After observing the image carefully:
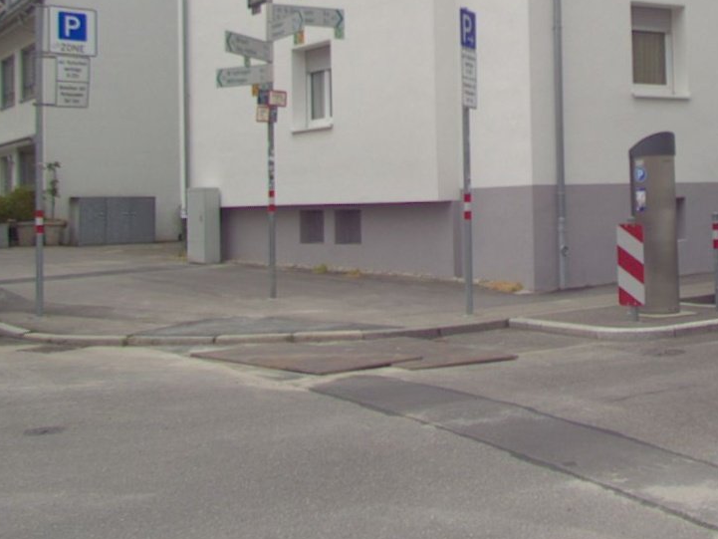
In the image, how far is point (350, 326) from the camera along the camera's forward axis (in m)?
11.1

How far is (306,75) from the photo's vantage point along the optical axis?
16.9 metres

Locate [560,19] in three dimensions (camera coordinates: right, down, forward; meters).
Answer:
(2.62, -3.16, 12.54)

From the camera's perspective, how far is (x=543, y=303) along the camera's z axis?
12178mm

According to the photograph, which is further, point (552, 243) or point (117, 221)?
point (117, 221)

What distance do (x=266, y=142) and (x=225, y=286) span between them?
8.78 ft

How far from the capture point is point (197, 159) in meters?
19.8

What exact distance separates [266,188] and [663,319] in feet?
31.6

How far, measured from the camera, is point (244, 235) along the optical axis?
19.0 m

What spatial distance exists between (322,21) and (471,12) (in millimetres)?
2063

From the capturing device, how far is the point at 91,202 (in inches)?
1095

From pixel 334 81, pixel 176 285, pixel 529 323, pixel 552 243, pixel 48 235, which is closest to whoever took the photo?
pixel 529 323

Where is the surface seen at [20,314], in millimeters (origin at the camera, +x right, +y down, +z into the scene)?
(-4498, 541, 14128)

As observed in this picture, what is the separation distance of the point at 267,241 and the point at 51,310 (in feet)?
15.3

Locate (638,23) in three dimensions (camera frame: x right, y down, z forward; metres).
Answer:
(3.95, -3.35, 13.42)

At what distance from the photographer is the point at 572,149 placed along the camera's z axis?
12717 mm

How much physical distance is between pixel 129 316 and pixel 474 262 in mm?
4551

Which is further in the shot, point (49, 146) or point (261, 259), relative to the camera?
point (49, 146)

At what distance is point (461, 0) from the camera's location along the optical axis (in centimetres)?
1363

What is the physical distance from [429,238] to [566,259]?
2362 mm

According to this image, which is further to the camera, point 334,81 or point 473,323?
point 334,81

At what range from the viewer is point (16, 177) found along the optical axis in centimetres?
2954

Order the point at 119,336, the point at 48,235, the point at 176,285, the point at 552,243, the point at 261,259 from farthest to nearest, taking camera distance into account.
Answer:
the point at 48,235
the point at 261,259
the point at 176,285
the point at 552,243
the point at 119,336
